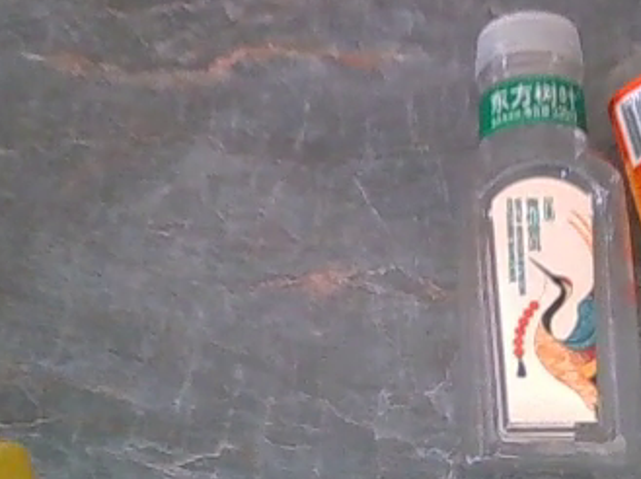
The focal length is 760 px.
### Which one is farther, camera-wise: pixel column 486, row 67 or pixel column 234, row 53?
pixel column 234, row 53

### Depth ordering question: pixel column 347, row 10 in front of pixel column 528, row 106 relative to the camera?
no

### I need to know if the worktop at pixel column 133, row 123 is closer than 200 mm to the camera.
no

